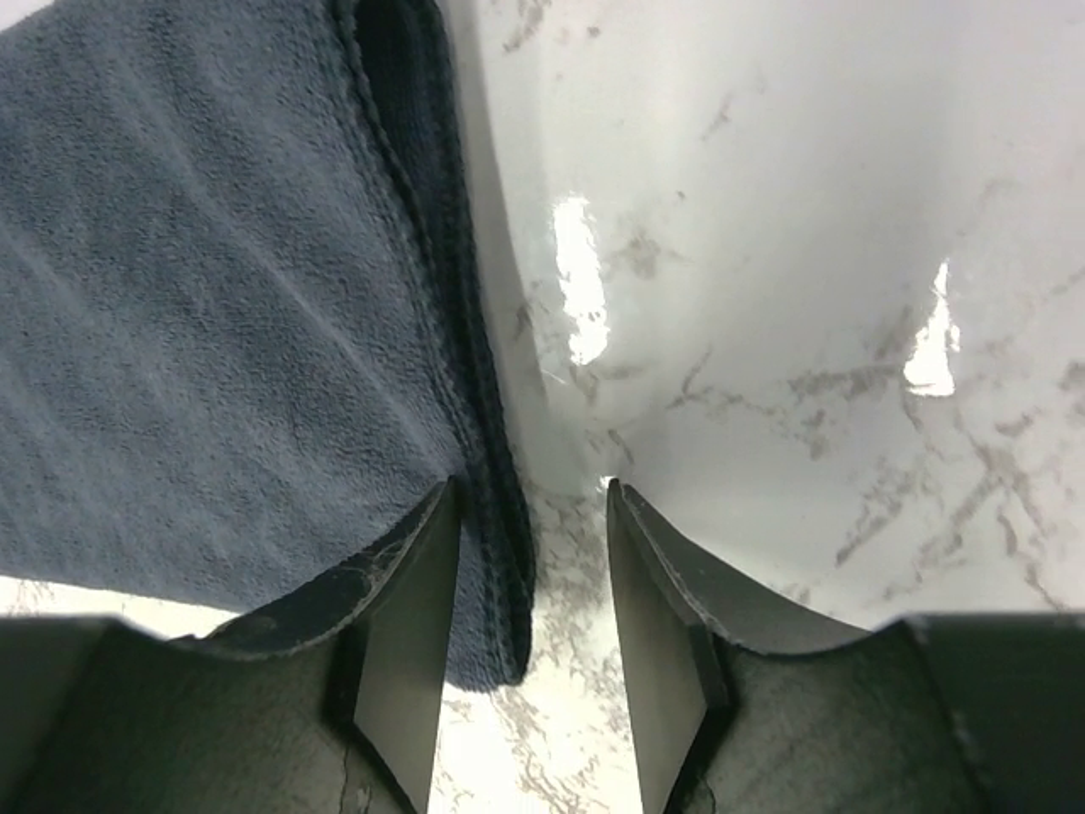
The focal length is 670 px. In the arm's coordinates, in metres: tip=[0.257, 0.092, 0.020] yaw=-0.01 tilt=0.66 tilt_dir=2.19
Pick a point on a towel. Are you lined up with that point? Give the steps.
Towel: pixel (246, 363)
Where the gripper would land, going straight down: (551, 479)
Gap right in the picture ≈ -0.077 m
Gap up in the picture ≈ 0.023 m
Picture right, in the arm's axes = (cos(yaw), sin(yaw)) = (cos(-0.01), sin(-0.01)) = (1.000, -0.010)
Picture up, in the arm's axes = (-sin(yaw), cos(yaw)) = (0.010, 1.000)
Move = gap right * picture right + gap up * picture up = -0.077 * (1.000, -0.010) + 0.023 * (0.010, 1.000) = (-0.077, 0.024) m
Goal = tip + move = (0.257, 0.092) + (-0.077, 0.024) = (0.180, 0.116) m
Distance to move = sqrt((-0.077)^2 + 0.024^2) = 0.081 m
Lined up (within 0.02 m)? 0.081 >= 0.02, so no
